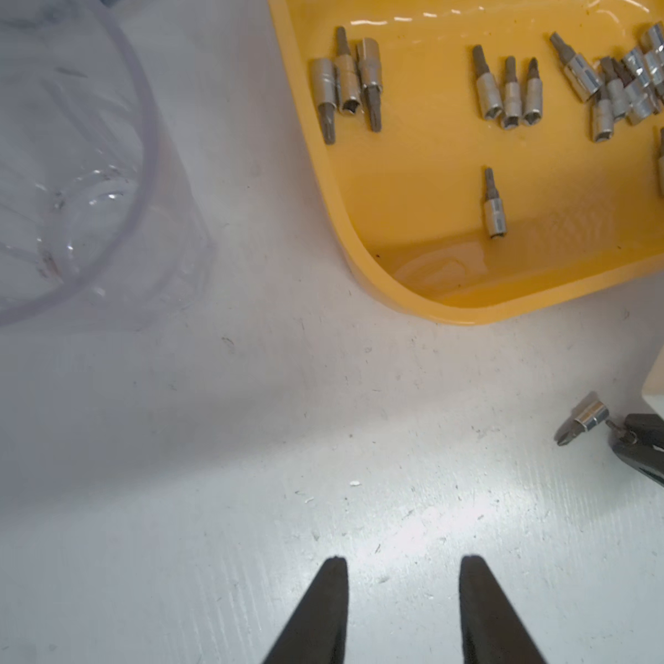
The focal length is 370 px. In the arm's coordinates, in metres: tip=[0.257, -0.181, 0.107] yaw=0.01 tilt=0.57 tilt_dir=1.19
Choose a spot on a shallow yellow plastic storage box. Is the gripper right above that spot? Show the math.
Shallow yellow plastic storage box: pixel (595, 229)
Going straight down, the gripper lands at: (327, 462)
Gap right in the picture: about 0.157 m
Gap up in the picture: about 0.120 m
Picture right, in the arm's axes = (cos(yaw), sin(yaw)) = (cos(0.01), sin(0.01)) = (1.000, 0.010)
Picture up, in the arm's axes = (-sin(yaw), cos(yaw)) = (-0.010, 1.000)
Move = gap right * picture right + gap up * picture up = 0.157 * (1.000, 0.010) + 0.120 * (-0.010, 1.000) = (0.156, 0.122) m
Target = tip + move = (0.257, -0.181) + (0.156, 0.122) = (0.413, -0.059) m
Length of the move = sqrt(0.156^2 + 0.122^2) = 0.198 m
Lined up (within 0.02 m)? 0.198 >= 0.02, so no
